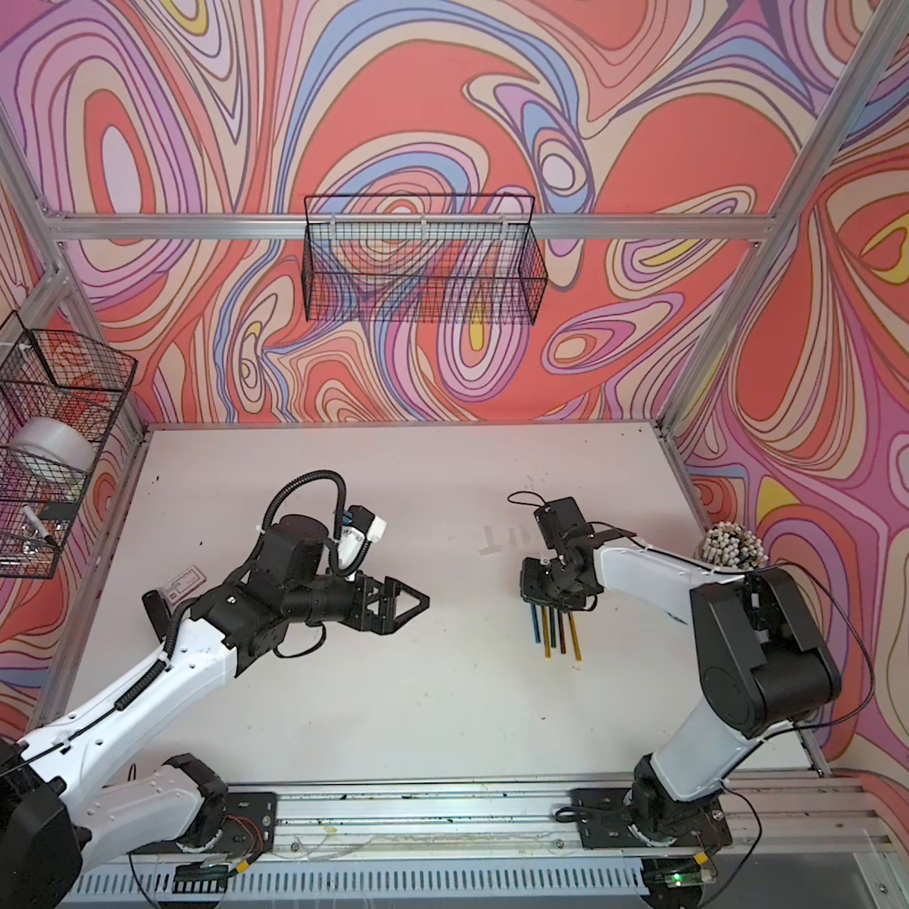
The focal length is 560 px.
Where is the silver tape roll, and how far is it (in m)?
(60, 453), 0.739 m
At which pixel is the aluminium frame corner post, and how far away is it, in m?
(136, 420), 1.223 m
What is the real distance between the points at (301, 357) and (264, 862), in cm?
85.6
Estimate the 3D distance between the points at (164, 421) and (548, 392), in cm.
85.6
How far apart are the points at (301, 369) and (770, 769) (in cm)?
104.6
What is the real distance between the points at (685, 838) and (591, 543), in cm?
41.8
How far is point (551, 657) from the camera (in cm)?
89.8
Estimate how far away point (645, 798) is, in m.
0.664
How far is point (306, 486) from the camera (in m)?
0.584
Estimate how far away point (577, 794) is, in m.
0.766
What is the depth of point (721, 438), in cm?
108.7
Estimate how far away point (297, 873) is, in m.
0.718
